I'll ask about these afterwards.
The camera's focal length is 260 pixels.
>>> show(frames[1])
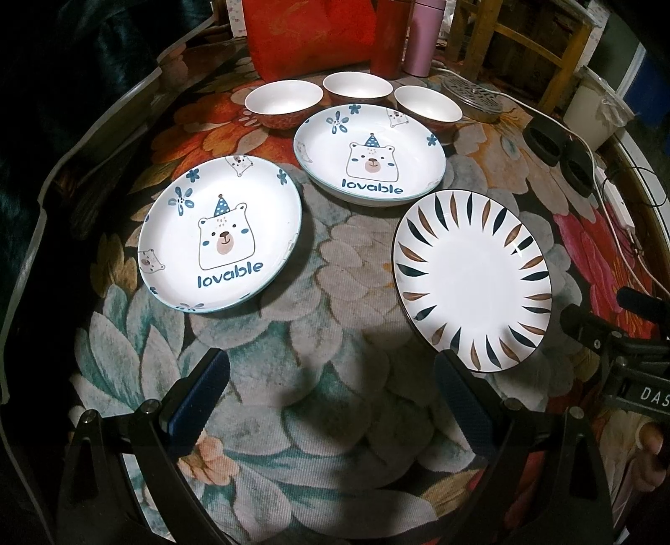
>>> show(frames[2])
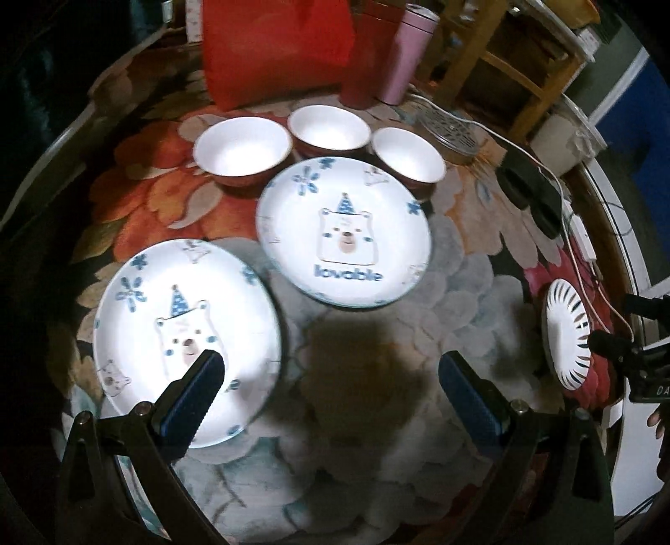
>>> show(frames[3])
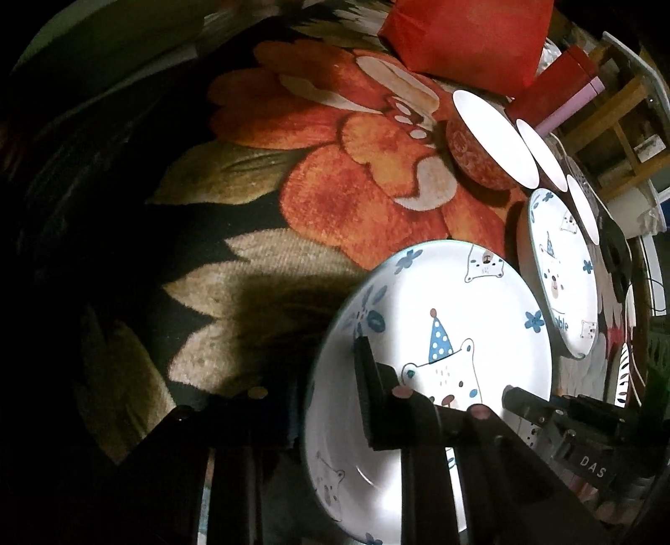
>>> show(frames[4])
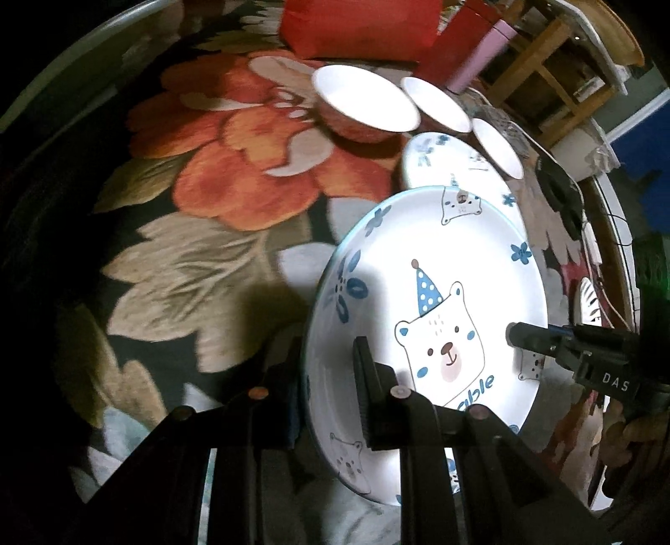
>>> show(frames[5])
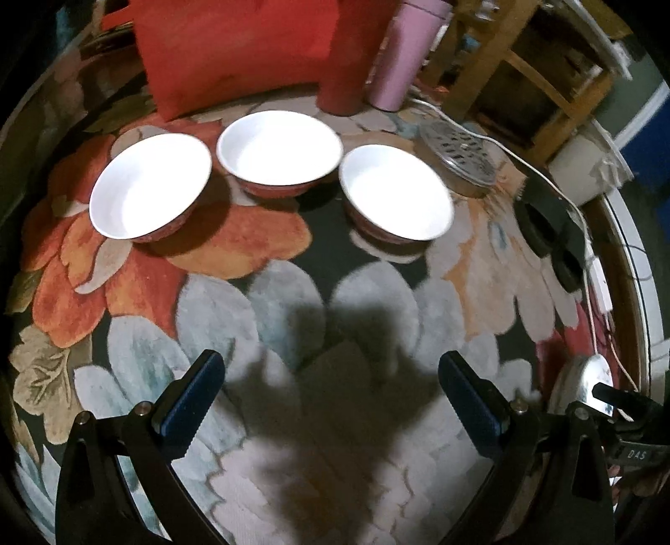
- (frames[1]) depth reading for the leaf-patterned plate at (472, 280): 25.0 cm
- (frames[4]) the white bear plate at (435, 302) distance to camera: 14.8 cm
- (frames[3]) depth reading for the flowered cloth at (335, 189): 16.2 cm
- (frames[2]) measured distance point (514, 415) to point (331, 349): 19.6 cm
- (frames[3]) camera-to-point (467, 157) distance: 17.2 cm
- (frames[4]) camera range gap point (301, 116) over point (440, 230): 9.1 cm
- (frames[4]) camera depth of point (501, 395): 14.7 cm
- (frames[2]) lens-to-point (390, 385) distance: 24.1 cm
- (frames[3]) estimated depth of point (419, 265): 13.4 cm
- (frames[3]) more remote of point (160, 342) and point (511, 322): point (511, 322)
